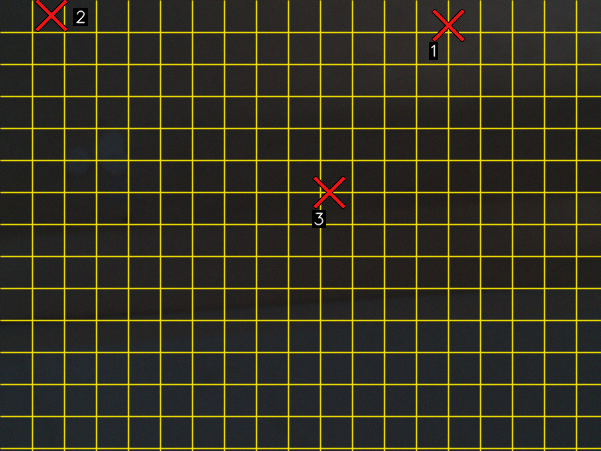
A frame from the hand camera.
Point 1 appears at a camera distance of 16 cm.
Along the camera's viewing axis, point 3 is 17 cm out.
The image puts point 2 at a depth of 17 cm.
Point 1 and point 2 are 11 cm apart.
